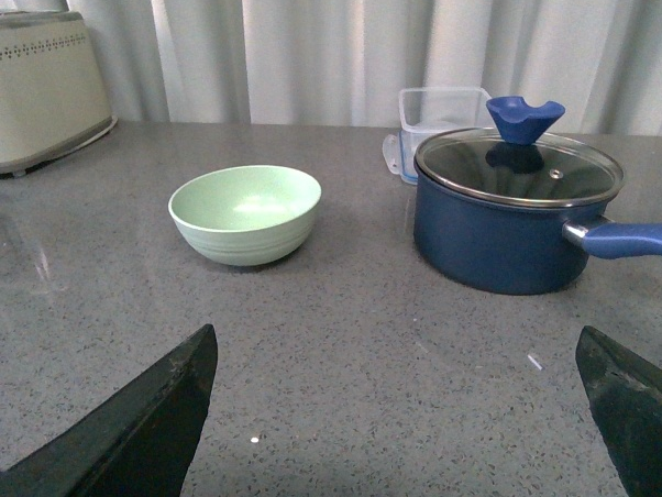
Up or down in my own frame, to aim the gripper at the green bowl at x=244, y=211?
down
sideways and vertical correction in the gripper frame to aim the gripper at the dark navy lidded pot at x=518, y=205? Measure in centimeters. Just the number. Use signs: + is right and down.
[10.9, 6.5]
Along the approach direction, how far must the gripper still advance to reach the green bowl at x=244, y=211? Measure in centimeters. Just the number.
33.0
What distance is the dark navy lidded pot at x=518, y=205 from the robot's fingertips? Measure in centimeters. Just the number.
24.2
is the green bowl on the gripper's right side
No
